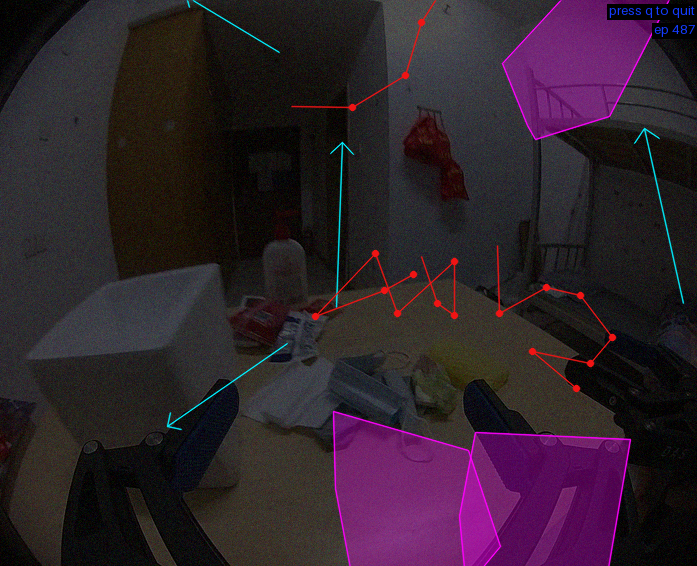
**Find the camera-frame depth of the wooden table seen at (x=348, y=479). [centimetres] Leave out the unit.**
20.9

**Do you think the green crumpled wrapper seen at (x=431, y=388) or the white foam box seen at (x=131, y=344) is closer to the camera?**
white foam box

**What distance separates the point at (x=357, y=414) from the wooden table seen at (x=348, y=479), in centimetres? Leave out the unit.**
7.5

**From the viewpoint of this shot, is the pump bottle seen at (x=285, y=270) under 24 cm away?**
No

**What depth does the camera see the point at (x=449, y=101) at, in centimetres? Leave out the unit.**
142.7

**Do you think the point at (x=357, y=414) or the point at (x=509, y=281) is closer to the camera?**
point at (x=357, y=414)

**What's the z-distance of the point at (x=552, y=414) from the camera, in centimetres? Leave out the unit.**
24.9

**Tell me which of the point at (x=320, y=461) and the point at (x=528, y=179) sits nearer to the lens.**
point at (x=320, y=461)

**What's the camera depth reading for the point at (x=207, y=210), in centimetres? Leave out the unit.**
195.9

